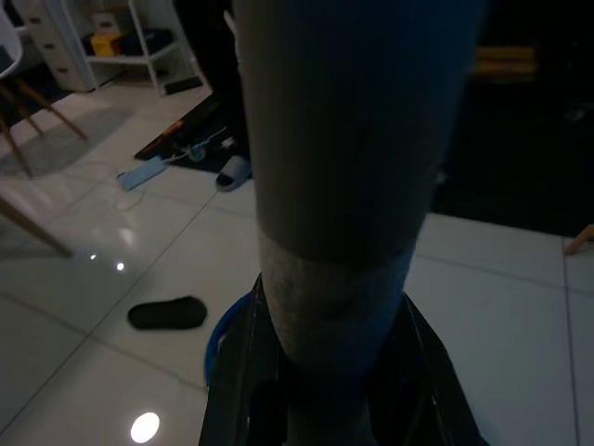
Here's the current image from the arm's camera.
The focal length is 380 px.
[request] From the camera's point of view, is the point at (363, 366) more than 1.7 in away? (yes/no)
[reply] Yes
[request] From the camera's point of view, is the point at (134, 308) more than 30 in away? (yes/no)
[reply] Yes
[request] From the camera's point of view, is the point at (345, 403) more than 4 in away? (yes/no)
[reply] No
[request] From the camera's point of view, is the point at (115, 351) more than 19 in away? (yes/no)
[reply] Yes
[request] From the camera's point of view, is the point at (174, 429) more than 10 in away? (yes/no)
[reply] Yes
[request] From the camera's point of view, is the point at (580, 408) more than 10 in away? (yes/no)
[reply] Yes
